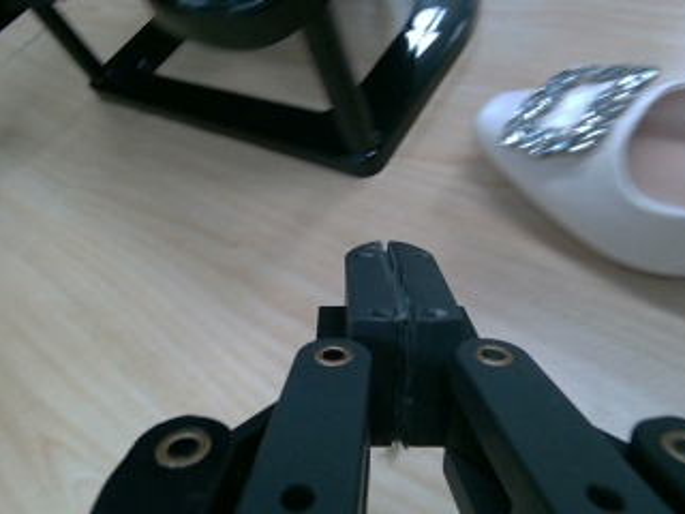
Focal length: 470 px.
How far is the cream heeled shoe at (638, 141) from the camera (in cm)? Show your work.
True span ≈ 7.7 cm
Edge pixels: (638, 67), (638, 268)
Apparent span = 268 − 67 = 201 px
Depth = focal length × true span ÷ apparent span = 470 × 7.7 ÷ 201 = 18.0 cm
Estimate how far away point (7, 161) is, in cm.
35.9
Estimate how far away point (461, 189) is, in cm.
22.5
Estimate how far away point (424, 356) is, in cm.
7.9
